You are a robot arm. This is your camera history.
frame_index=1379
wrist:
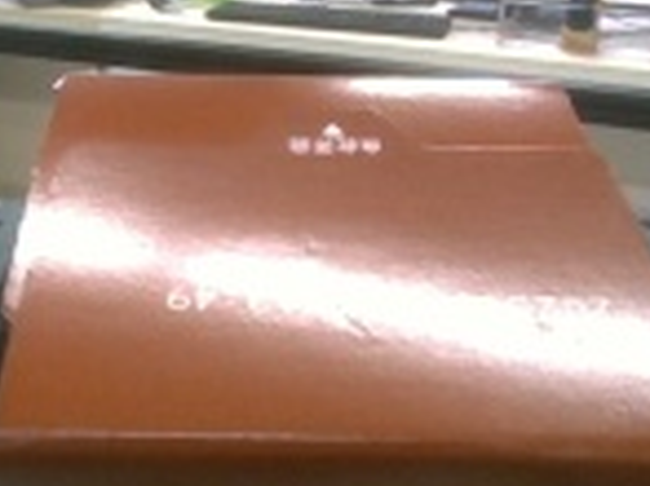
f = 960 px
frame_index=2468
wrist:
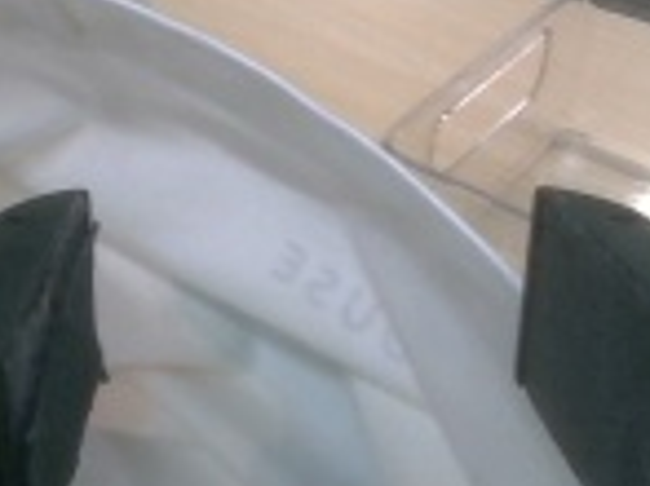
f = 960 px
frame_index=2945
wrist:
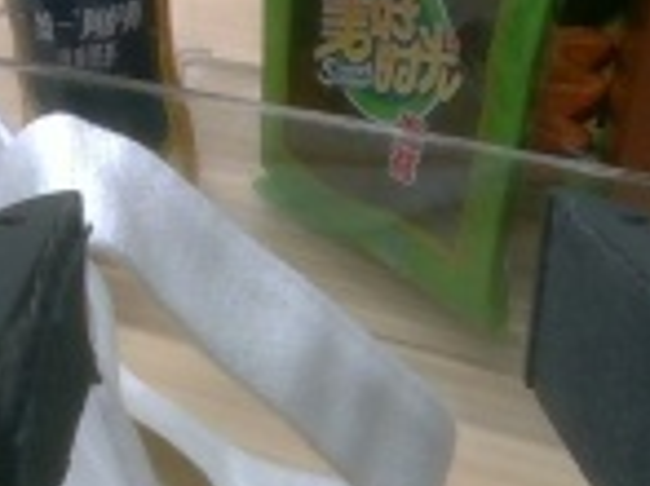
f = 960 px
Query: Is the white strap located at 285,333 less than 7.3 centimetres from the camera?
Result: no
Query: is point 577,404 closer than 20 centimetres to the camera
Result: yes
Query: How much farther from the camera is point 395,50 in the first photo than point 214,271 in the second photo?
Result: 116.8 centimetres
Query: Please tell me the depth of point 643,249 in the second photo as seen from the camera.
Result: 8.9 centimetres
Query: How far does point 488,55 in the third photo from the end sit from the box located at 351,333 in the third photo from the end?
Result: 142.3 centimetres
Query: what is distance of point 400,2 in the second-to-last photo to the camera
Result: 51.6 centimetres
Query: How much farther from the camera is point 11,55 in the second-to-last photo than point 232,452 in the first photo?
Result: 17.2 centimetres
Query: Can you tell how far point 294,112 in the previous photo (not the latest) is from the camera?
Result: 17.0 centimetres
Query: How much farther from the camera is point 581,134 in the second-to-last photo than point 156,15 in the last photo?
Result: 15.1 centimetres
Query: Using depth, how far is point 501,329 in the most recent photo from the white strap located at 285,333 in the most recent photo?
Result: 15.5 centimetres
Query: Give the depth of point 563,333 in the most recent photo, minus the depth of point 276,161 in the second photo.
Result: -11.8 centimetres
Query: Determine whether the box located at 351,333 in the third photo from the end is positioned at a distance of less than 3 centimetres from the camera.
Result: no
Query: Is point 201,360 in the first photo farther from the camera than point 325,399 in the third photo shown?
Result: no
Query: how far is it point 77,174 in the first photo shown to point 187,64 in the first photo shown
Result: 110.5 centimetres
